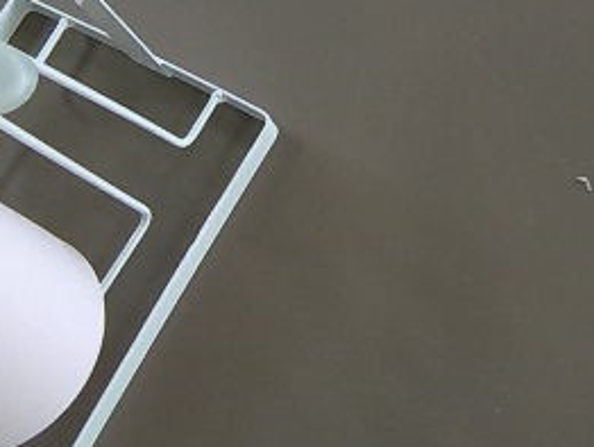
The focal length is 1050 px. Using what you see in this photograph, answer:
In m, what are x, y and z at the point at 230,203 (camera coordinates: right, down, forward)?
(-0.026, -0.009, 0.435)

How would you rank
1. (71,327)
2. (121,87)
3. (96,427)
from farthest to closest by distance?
(121,87), (96,427), (71,327)

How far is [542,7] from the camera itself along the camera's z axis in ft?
1.416

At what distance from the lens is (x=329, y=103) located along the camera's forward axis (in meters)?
0.441

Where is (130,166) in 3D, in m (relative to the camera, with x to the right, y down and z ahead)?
(-0.068, -0.024, 0.451)

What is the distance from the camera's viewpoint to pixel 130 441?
16.74 inches

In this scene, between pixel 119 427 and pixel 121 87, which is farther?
pixel 121 87

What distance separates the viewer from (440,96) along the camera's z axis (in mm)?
432

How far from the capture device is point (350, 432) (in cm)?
40.8

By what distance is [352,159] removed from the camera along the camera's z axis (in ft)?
1.421

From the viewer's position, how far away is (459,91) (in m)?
0.431

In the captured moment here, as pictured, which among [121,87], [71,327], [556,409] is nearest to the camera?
[71,327]

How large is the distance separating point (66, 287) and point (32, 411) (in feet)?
0.121

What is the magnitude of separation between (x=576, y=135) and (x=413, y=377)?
0.381 feet

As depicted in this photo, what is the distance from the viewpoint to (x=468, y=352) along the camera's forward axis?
1.330 ft

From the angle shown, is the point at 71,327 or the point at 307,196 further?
the point at 307,196

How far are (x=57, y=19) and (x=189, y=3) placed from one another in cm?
5.7

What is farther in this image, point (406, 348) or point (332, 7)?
point (332, 7)

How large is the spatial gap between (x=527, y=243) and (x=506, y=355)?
0.044 metres

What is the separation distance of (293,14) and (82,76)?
0.094 meters

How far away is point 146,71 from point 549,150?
175mm

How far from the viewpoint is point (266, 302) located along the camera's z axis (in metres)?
0.427

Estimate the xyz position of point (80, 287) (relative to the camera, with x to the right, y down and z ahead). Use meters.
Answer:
(-0.066, 0.019, 0.344)
